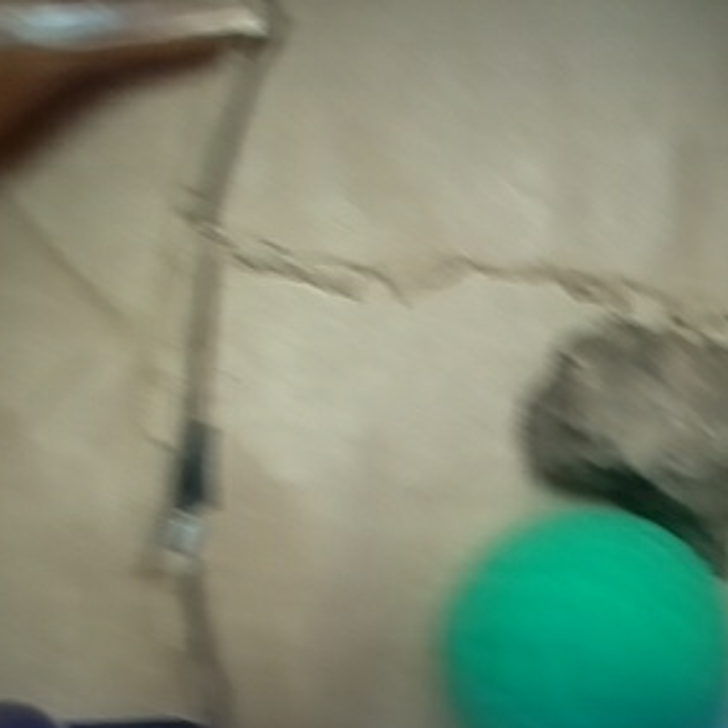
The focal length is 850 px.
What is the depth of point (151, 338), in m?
0.14
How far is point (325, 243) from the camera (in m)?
0.14
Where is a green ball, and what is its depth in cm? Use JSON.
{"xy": [588, 621], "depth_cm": 10.9}
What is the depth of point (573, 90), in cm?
14.1
